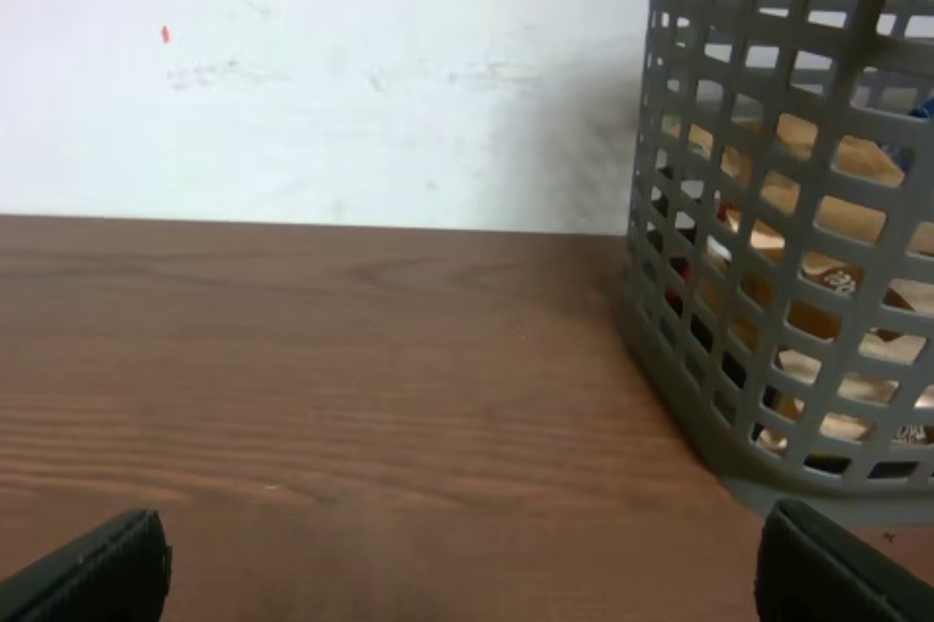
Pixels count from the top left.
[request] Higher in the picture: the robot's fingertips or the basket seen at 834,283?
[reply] the basket seen at 834,283
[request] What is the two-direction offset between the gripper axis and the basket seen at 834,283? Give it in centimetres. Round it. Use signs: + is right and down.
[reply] 17, 3
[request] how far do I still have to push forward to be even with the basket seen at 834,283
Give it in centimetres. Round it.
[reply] 17
